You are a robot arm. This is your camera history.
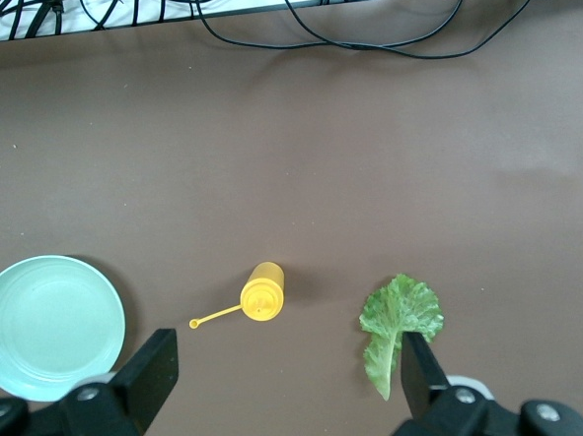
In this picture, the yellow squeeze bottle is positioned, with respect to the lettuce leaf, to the left.
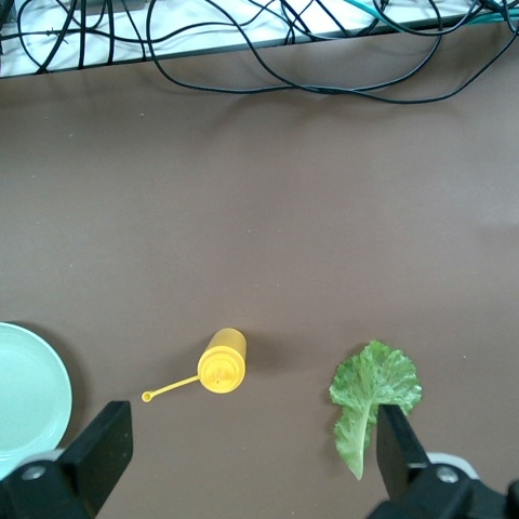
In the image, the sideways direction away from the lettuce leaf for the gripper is left.
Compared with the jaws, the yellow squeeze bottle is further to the left in the image.
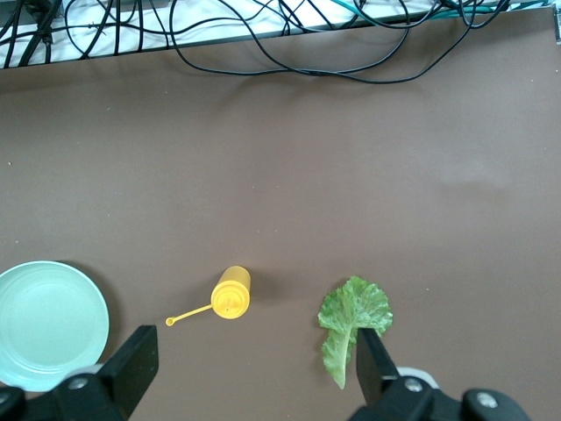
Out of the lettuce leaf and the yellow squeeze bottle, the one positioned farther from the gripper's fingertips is the lettuce leaf.
